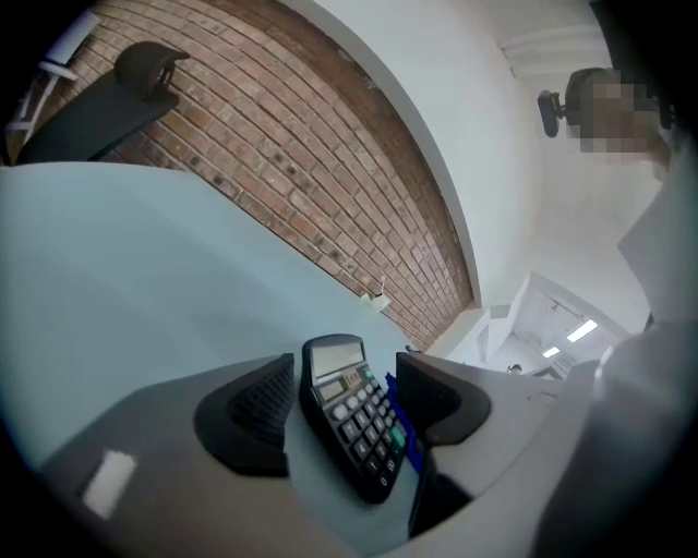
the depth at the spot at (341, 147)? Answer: Roughly 0.505 meters.
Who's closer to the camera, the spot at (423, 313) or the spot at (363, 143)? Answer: The spot at (363, 143).
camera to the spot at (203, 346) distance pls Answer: Roughly 0.109 meters.
